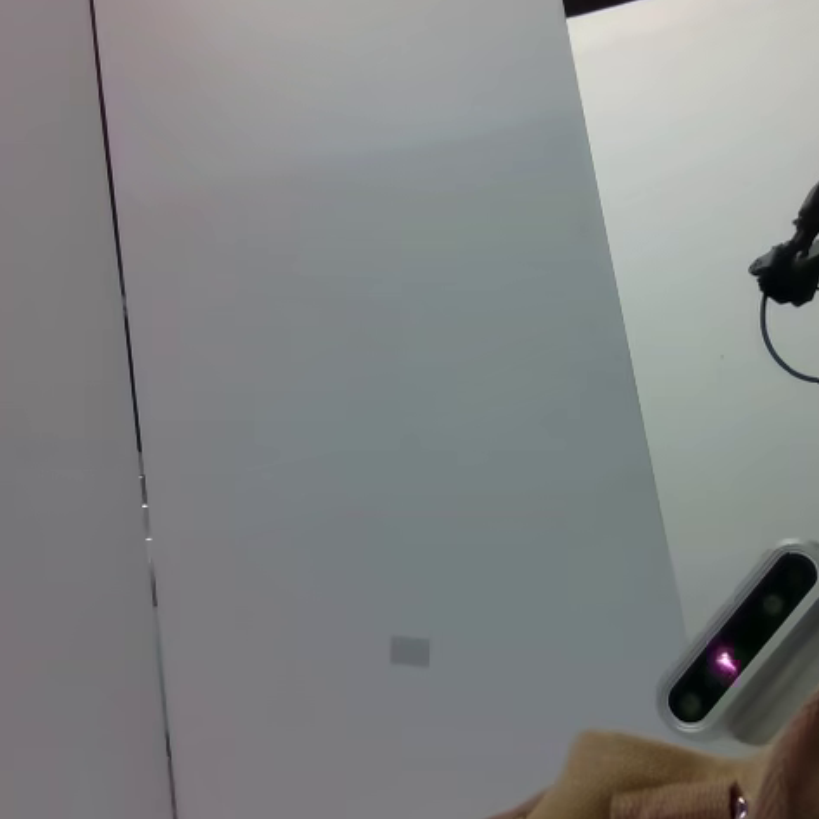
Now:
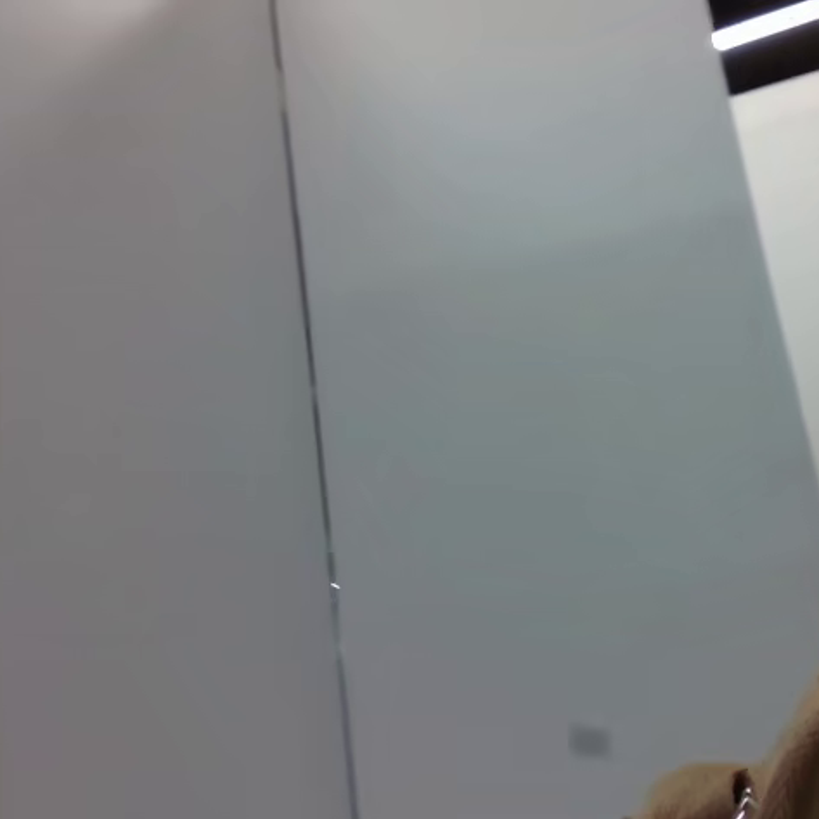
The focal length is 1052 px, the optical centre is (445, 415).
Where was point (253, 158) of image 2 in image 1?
[52, 42]
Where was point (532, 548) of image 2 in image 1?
[361, 465]
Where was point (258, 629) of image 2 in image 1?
[66, 555]
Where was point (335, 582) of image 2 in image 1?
[147, 502]
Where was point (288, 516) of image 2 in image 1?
[98, 435]
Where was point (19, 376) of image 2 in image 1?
out of view
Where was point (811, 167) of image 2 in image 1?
[643, 88]
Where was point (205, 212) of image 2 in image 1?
out of view
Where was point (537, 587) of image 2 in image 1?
[366, 505]
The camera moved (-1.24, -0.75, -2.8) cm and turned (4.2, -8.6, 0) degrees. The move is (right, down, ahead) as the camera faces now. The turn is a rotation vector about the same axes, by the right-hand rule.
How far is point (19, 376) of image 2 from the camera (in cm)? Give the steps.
In image 1: out of view, so can't triangulate
Estimated depth ≈ 62.3 cm
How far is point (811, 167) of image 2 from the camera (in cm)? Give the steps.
In image 1: (643, 88)
Lens distortion: small
Without the rotation = (643, 88) rotated by (-4.2, 8.6, 0) degrees = (807, 160)
Shift in y = 160 − 167 = -7 px, too small to triangulate
Estimated depth ≈ 231.6 cm
